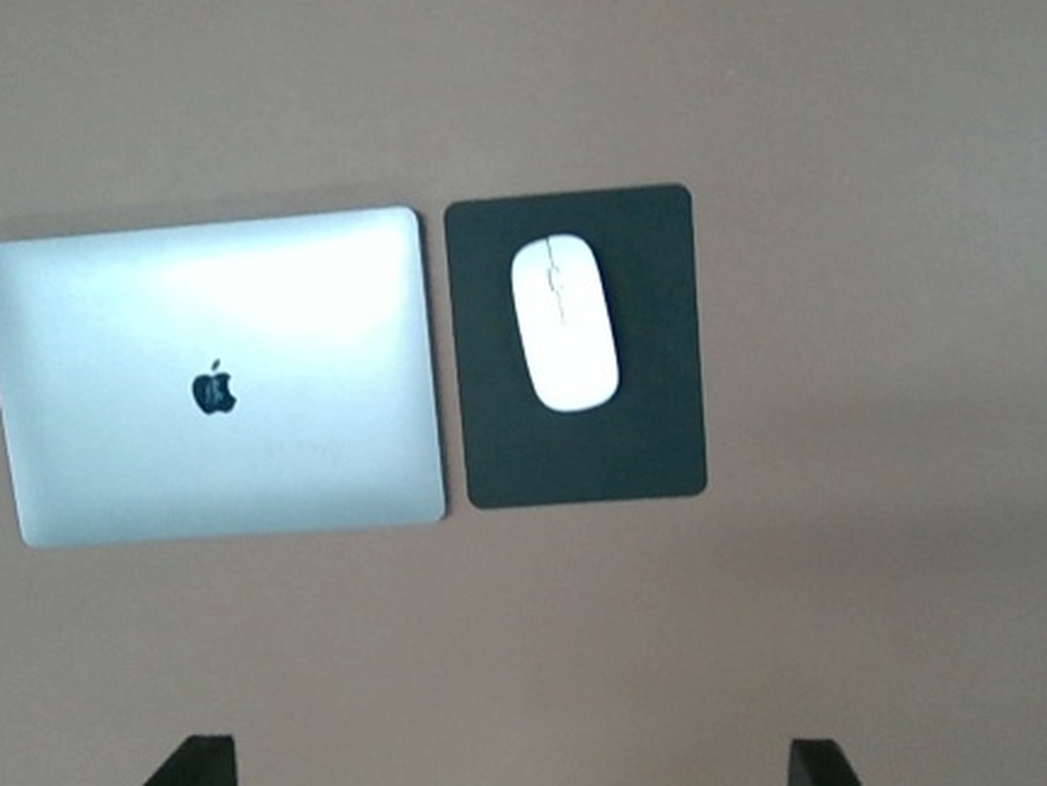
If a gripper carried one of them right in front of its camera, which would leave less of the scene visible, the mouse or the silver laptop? the silver laptop
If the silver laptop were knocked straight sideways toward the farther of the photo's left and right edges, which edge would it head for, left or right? right
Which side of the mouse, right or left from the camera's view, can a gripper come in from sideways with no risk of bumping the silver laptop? right
